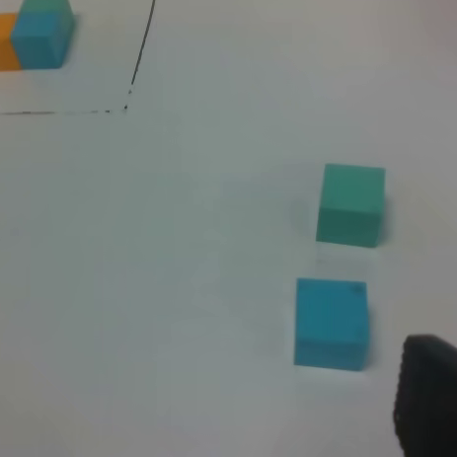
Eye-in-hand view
Could you tell me the width of the green cube located at column 351, row 205?
1.6 inches
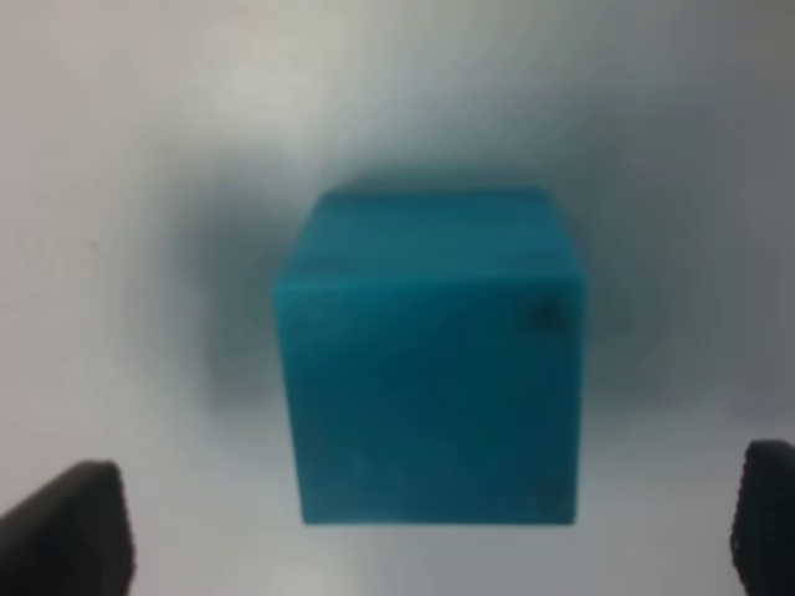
Could you tell me the width of the blue cube located at column 429, row 360?
1.5 inches
